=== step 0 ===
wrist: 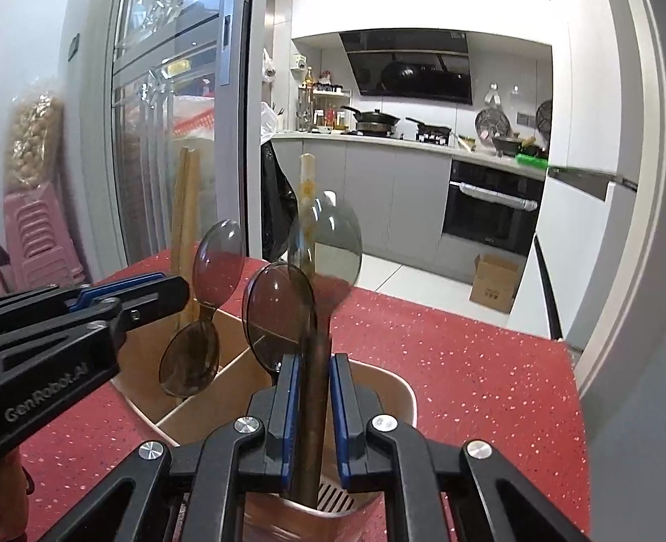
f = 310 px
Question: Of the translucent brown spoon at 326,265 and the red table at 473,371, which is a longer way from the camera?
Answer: the red table

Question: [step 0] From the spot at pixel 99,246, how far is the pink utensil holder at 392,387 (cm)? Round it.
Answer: 126 cm

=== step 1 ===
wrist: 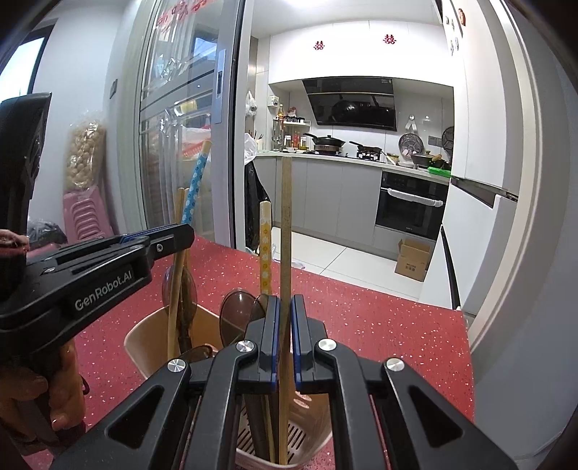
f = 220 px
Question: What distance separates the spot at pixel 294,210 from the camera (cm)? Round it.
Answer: 220 cm

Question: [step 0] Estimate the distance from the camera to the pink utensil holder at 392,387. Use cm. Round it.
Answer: 13 cm

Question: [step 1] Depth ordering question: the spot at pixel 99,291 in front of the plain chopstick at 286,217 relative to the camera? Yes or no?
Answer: yes

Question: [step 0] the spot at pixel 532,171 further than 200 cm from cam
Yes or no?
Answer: no

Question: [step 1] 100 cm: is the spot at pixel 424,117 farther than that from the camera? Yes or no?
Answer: yes

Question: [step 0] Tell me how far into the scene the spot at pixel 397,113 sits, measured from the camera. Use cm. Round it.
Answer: 213 cm

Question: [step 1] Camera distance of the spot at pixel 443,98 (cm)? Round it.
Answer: 132 cm

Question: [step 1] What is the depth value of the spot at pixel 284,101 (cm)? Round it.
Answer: 221 cm

